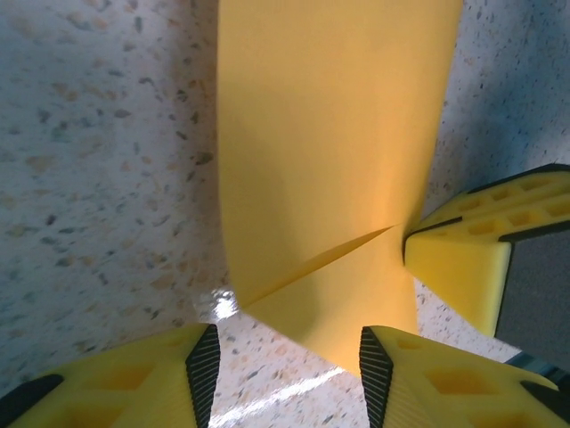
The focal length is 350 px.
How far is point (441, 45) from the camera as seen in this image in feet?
0.400

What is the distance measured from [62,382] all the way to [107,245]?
1.15 inches

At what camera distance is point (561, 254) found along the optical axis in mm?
100

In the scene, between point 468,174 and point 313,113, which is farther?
point 468,174

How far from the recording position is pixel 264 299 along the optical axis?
10.6cm

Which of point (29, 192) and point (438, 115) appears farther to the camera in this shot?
point (438, 115)

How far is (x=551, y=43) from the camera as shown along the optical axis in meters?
0.169

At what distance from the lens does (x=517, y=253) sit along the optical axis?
0.103 meters

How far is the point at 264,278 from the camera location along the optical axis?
10.4 centimetres

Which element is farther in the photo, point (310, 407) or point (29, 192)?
point (310, 407)

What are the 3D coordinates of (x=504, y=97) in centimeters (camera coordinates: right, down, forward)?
(10.1, -5.3, 15.8)

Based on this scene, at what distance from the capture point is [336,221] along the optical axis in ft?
0.372

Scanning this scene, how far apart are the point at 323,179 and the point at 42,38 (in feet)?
0.244

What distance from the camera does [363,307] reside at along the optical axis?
13.1cm

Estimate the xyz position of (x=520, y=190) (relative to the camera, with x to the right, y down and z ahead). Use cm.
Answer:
(9.0, -0.9, 13.1)

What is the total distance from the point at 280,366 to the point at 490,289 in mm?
73

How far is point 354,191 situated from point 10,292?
0.094 metres

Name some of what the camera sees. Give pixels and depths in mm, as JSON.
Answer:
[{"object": "paper", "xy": [329, 134], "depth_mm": 103}]
